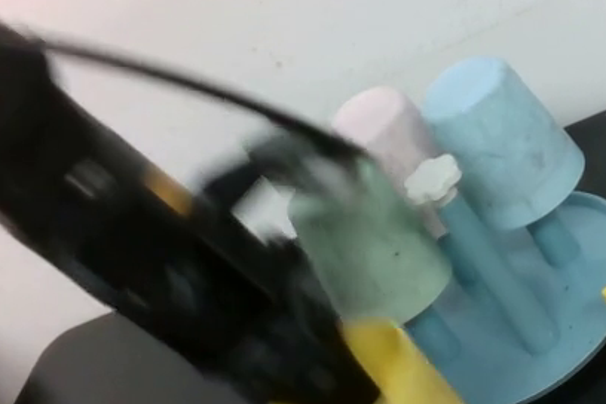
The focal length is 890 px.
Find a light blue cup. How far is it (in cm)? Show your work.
Position in the image: (522, 167)
Endpoints: (442, 76), (552, 209)
Span in the image = sqrt((552 - 442)**2 + (209 - 76)**2) = 173 px
Physical span ~ 8.6 cm
Distance from the camera = focal length * physical span / span in the image = 890 * 8.6 / 173 = 44.2 cm
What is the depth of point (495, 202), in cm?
44.2
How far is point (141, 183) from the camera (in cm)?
25.8
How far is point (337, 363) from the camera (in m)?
0.293
